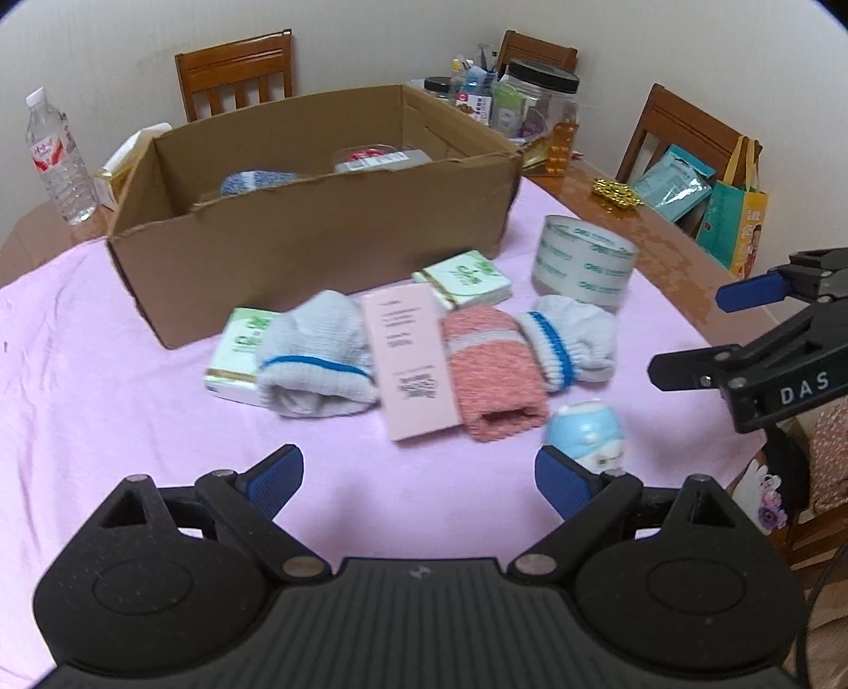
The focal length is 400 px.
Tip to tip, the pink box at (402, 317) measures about 76 mm.
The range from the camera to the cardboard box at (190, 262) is 204 mm.
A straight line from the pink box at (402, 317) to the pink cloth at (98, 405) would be 228 mm long.
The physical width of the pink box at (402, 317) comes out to 36 mm.
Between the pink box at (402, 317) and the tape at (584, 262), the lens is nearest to the pink box.
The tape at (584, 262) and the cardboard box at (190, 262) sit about 258 mm from each other.
